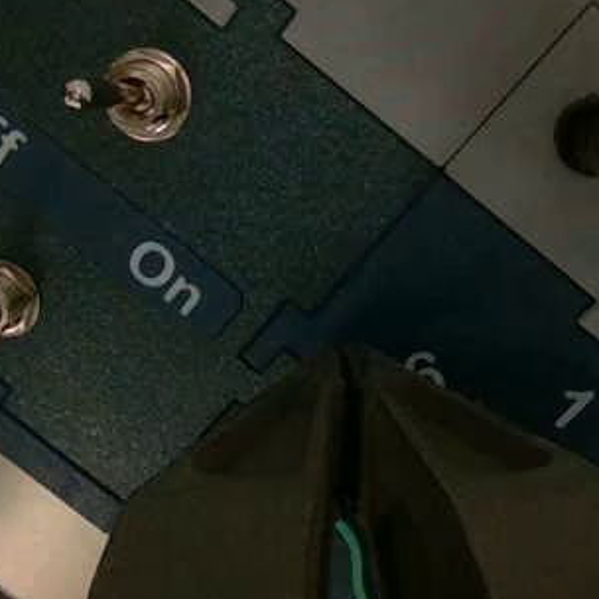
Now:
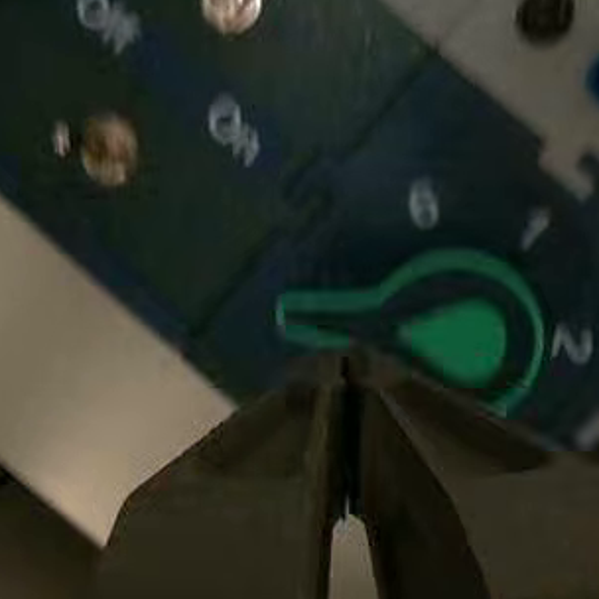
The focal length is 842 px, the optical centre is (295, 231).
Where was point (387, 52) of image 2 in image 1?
[372, 175]
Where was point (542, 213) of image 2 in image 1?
[586, 386]
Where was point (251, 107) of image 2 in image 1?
[186, 241]
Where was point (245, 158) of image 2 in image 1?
[181, 306]
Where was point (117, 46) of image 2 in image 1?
out of view
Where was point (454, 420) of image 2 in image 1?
on the gripper
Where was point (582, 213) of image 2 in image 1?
out of view
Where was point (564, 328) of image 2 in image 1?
out of view
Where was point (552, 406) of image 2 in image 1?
out of view
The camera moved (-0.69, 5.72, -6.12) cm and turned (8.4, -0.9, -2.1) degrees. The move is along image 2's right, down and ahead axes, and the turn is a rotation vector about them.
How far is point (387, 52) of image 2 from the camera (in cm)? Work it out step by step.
Match in image 1: (372, 175)
Lens distortion: small
Corrected for the turn = (372, 175) rotated by (-8.4, 0.9, 2.1) degrees = (385, 302)
Disparity in y = 302 - 52 = 250 px
Pixels from centre = 302 - 231 = 71 px
Depth = (focal length × move down - pixels from centre × move ahead) / disparity = (842 × 5.72 - 71 × (-6.12)) / 250 = (4816.24 - (-434.52)) / 250 = 5250.76 / 250 = 21.0 cm
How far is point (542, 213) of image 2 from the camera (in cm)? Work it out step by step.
Match in image 1: (586, 386)
Lens distortion: small
Corrected for the turn = (586, 386) rotated by (-8.4, 0.9, 2.1) degrees = (604, 531)
Disparity in y = 531 - 213 = 318 px
Pixels from centre = 531 - 231 = 300 px
Depth = (focal length × move down - pixels from centre × move ahead) / disparity = (842 × 5.72 - 300 × (-6.12)) / 318 = (4816.24 - (-1836)) / 318 = 6652.24 / 318 = 20.9 cm
